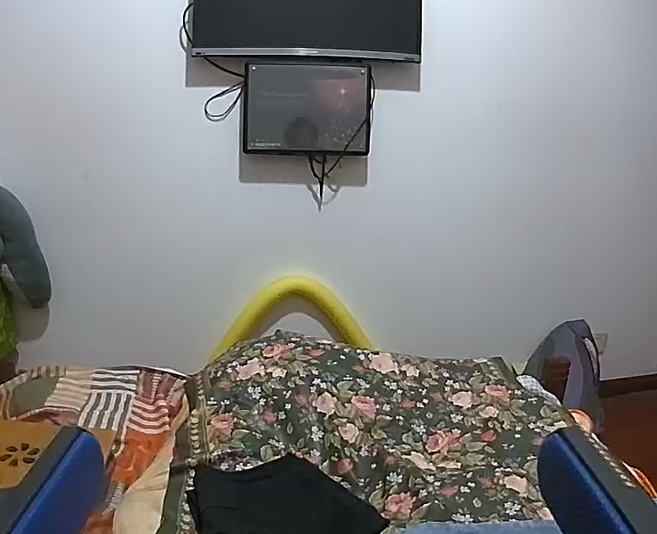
Query: Measure the surface at (255,161) to the surface at (647,457), straight line.
Result: The distance separating the surface at (255,161) and the surface at (647,457) is roughly 1.78 meters.
Query: How far away from the viewer does the surface at (238,452) sit?
Result: The z-distance from the camera to the surface at (238,452) is 0.80 meters.
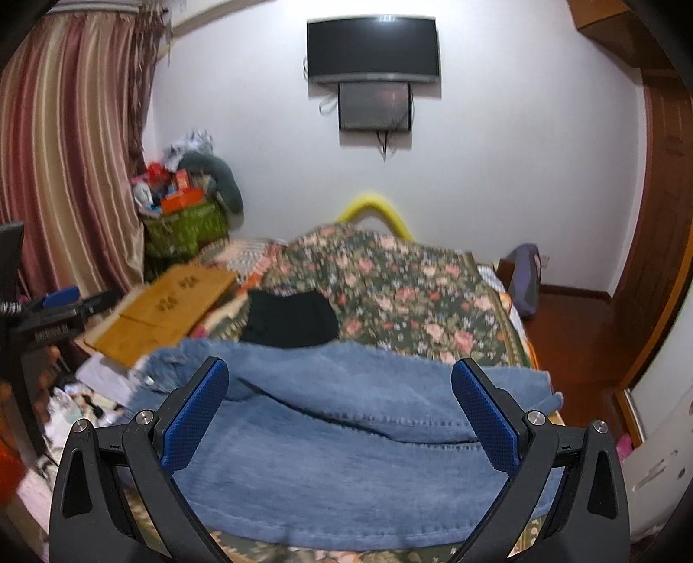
Query: Measure the surface at (289,307) to the surface at (285,111), straight line.
Result: The distance separating the surface at (289,307) and the surface at (285,111) is roughly 1.33 meters.
Query: How far away from the viewer does the surface at (322,299) sit?
Result: The z-distance from the camera to the surface at (322,299) is 0.72 meters.
